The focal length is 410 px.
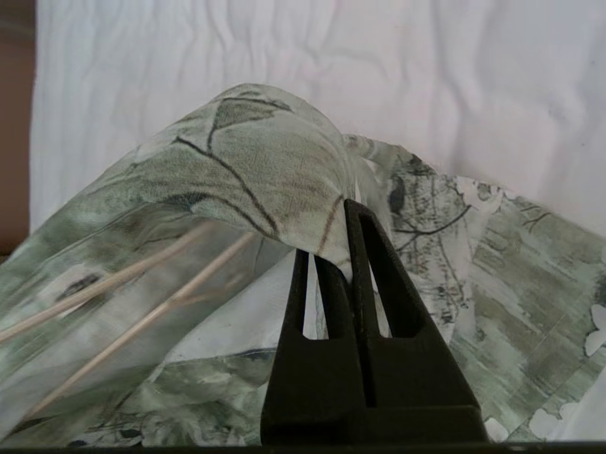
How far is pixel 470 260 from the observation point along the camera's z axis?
0.873 feet

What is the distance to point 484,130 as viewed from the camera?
0.25 meters

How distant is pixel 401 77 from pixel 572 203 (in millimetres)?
134

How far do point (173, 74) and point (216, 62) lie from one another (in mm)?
76

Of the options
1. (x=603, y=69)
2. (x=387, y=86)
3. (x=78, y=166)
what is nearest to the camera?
(x=603, y=69)

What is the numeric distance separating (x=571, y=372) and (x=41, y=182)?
30.61 inches

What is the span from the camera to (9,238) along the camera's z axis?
104.4 cm

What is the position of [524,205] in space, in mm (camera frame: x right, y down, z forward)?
(135, -13, 243)

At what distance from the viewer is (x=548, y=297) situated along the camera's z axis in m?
0.24

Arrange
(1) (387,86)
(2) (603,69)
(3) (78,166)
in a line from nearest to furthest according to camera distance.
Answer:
1. (2) (603,69)
2. (1) (387,86)
3. (3) (78,166)

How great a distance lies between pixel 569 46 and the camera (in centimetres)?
22.0

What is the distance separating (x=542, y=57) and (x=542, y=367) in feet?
0.61

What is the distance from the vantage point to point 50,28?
2.115 feet

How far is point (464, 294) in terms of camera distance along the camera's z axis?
0.27m

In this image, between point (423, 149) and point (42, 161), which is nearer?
point (423, 149)

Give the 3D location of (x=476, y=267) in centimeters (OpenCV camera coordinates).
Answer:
(11.4, 2.7, 26.4)

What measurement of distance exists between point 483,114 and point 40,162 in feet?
2.35

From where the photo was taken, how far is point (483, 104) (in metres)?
0.25

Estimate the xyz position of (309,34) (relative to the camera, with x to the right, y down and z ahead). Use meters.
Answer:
(0.005, -0.152, 0.318)

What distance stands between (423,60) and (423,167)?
0.230ft

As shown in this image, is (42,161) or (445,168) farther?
(42,161)

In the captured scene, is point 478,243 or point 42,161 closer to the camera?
point 478,243

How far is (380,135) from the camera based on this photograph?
0.29 metres
